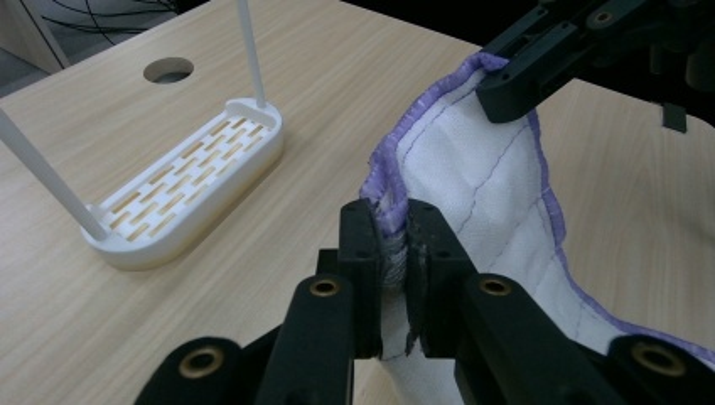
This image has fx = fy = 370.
Operator: What distance separates point (x=494, y=176) from point (x=110, y=269) in metres? No need to be exact. Tell me briefly.
Robot: 0.24 meters
Operator: What distance separates point (x=129, y=140) from point (x=152, y=260) in metres? No need to be exact. Tell me briefly.
Robot: 0.13 meters
Operator: What distance separates point (x=643, y=189) from point (x=580, y=22) in metres? No need to be exact. Tell me briefly.
Robot: 0.24 meters
Operator: Which object, point (x=643, y=189) or point (x=110, y=269), has more distance to the camera? Answer in a sentence.
Robot: I think point (x=643, y=189).
